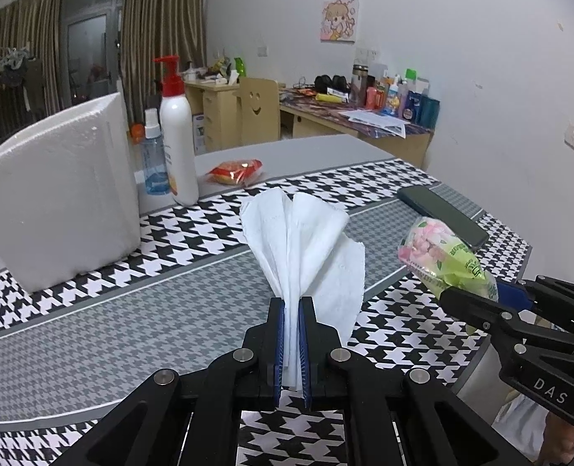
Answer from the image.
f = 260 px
the spot at x=301, y=111/the spot at x=319, y=183 farther from lens:
the spot at x=301, y=111
proximity winner the spot at x=461, y=350 vs the spot at x=451, y=78:
the spot at x=461, y=350
the spot at x=226, y=136 z-depth:
173.6 cm
the spot at x=130, y=110 observed depth:
268.7 cm
the spot at x=430, y=303 distance from lens:
22.4 cm
